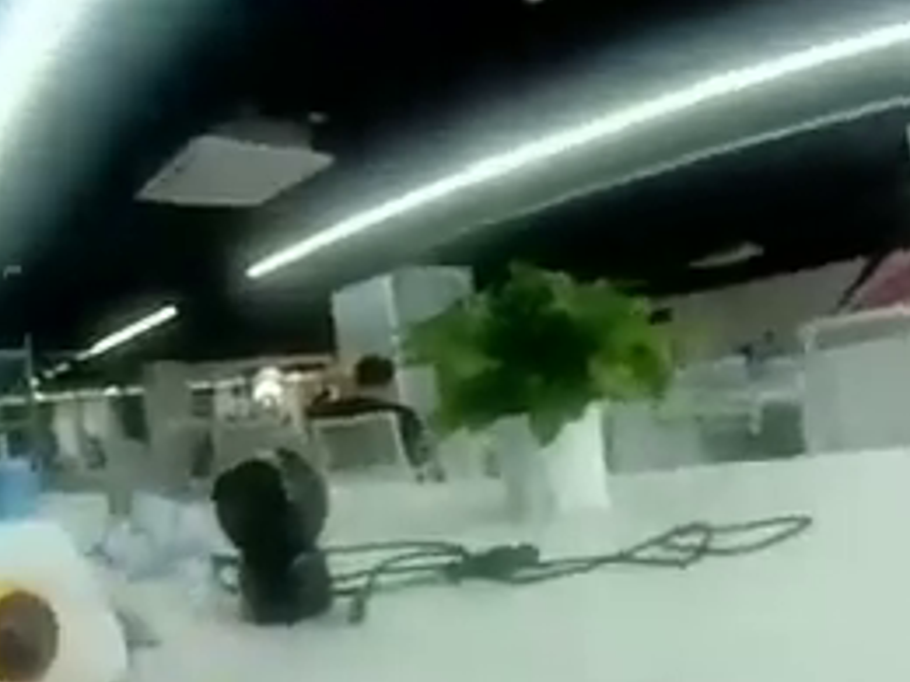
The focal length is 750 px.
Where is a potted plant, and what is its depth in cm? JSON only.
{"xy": [530, 358], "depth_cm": 87.8}
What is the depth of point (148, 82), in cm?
305.9
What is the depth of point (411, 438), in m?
3.76
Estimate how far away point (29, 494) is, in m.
1.26
